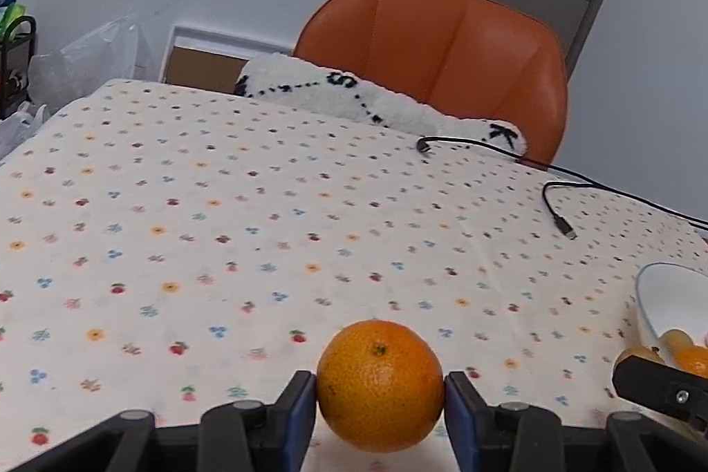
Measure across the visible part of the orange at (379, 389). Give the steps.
Physical span ≈ 3.9 cm
Endpoints: (379, 320), (379, 452)
Span in pixels = 452 - 320 = 132 px
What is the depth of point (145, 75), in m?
1.341
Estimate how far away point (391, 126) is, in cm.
77.6
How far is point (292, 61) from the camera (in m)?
0.772
